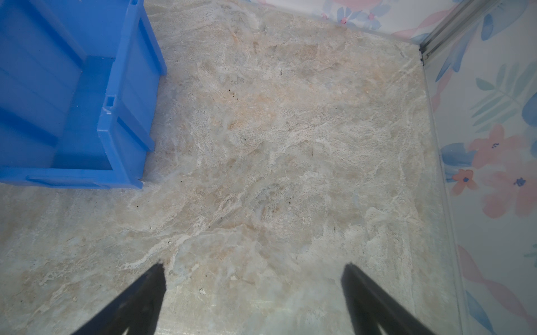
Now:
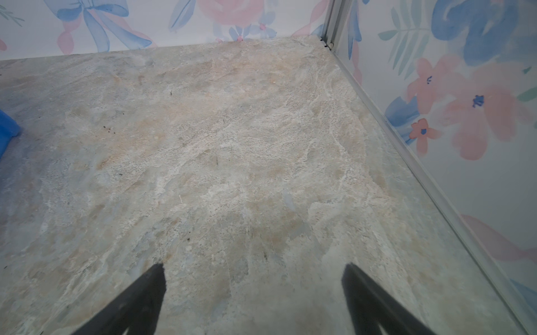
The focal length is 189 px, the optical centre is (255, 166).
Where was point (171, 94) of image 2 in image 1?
[281, 74]
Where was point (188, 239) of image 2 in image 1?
[289, 202]
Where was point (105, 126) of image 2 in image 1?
[230, 89]
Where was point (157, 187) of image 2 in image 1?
[271, 159]
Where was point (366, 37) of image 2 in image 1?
[464, 73]
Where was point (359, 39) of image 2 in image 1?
[456, 70]
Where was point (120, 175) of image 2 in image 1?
[244, 140]
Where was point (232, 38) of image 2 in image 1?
[336, 18]
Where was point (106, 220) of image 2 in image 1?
[238, 171]
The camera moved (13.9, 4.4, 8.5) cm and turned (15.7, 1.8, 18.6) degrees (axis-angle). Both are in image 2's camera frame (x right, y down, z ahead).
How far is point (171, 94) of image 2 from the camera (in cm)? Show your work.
Same point in image 1: (281, 74)
Lens distortion: small, but non-square pixels can throw off triangulation
Depth ≈ 31.6 cm
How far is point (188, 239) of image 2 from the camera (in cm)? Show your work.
Same point in image 1: (289, 202)
Lens distortion: small
With the camera's turn undone = (289, 202) rotated by (-15.7, -1.8, -18.6) degrees = (305, 245)
Shift in x = 305 − 188 = 117 px
Pixels from centre = 305 − 255 = 50 px
Depth = (focal length × move right − pixels from centre × move ahead) / shift = (189 × 13.9 − 50 × 8.5) / 117 = (2627.1 − 425) / 117 = 2202.1 / 117 = 18.8 cm
